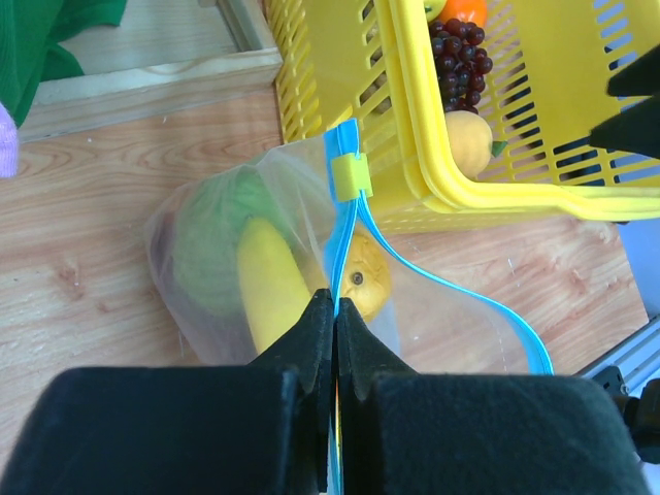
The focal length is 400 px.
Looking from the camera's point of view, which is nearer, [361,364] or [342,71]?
[361,364]

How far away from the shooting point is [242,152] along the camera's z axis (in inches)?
15.45

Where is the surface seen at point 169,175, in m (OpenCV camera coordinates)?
(-0.148, -0.067, 0.356)

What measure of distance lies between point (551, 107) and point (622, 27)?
87mm

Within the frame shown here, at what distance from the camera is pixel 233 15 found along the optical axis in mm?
382

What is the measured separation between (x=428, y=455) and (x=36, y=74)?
1.129 ft

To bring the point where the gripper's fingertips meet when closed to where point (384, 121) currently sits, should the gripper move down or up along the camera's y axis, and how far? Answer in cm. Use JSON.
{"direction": "up", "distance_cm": 8.8}

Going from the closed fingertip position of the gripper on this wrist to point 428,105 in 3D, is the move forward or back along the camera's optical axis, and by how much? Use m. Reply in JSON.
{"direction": "forward", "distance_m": 0.029}

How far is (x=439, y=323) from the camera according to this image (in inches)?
18.36

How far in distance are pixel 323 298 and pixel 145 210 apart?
264 mm

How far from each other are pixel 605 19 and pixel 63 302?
544mm

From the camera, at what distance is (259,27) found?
0.367 meters

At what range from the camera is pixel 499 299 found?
520 millimetres

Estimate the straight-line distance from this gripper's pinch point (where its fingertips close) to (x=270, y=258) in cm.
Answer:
5.0

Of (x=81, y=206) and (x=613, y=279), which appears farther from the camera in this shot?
(x=613, y=279)

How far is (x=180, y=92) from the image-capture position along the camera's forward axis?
343mm

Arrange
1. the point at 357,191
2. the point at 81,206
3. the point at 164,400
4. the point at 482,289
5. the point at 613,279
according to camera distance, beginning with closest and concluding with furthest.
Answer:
the point at 164,400
the point at 357,191
the point at 81,206
the point at 482,289
the point at 613,279

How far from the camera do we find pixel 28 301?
11.50 inches

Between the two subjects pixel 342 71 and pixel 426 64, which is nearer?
pixel 426 64

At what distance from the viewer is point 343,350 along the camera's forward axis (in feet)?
0.302

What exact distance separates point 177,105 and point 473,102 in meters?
0.335

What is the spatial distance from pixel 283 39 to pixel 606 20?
31.2cm

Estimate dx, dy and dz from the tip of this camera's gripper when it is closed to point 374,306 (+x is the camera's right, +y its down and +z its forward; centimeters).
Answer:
(2.2, 1.3, 7.7)

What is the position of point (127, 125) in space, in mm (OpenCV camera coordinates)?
(-182, -109, 347)

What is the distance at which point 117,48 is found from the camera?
0.350 meters

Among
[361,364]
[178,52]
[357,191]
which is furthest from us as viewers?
[178,52]

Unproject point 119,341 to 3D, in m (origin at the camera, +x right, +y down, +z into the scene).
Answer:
(-0.171, 0.071, 0.314)
